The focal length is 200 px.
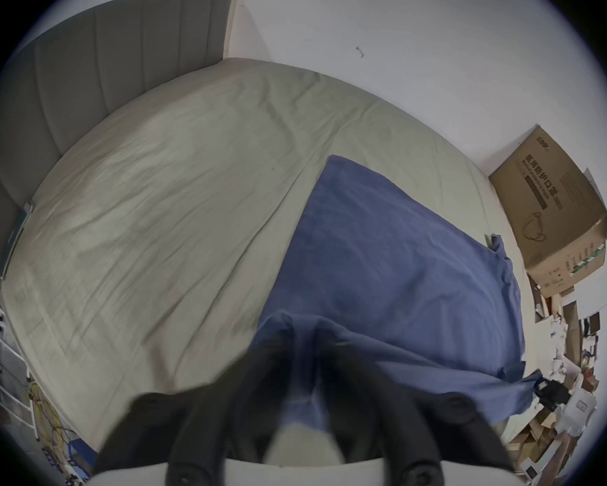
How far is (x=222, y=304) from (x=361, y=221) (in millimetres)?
194

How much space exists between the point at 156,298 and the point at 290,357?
0.149m

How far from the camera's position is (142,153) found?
0.223 meters

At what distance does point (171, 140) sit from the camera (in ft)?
0.812

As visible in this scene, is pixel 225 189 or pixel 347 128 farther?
pixel 347 128

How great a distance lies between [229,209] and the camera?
0.213 metres

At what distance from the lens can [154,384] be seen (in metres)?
0.110

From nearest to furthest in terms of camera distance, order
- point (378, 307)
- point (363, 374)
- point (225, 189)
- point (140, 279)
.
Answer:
point (363, 374) < point (140, 279) < point (378, 307) < point (225, 189)

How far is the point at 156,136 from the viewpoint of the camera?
0.246 metres

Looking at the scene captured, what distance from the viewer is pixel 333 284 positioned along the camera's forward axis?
0.654ft

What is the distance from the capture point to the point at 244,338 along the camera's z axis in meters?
0.155

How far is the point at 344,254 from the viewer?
0.721 feet

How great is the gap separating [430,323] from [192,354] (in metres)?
0.274

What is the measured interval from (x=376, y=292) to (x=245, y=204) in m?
0.182

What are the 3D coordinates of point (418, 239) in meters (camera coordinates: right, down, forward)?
(0.177, -0.006, 0.271)

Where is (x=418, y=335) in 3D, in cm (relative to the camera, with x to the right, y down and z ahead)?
(14.2, 11.2, 19.6)

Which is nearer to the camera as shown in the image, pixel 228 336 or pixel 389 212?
pixel 228 336
